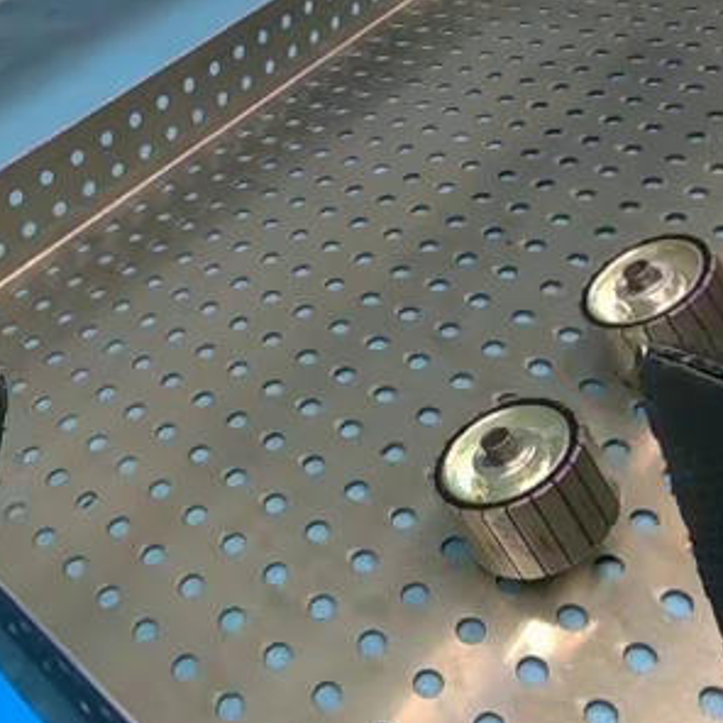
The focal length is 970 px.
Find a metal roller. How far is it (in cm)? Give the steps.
Position in the image: (523, 477)
Edges: (484, 416), (571, 565)
Apparent size = sqrt((571 - 484)^2 + (565 - 416)^2) = 173 px
Physical size: about 4.0 cm
Distance from the camera = focal length * physical size / apparent size = 970 * 4.0 / 173 = 22.4 cm
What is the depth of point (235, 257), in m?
0.38
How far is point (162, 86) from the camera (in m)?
0.43
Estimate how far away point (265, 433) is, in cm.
30.1
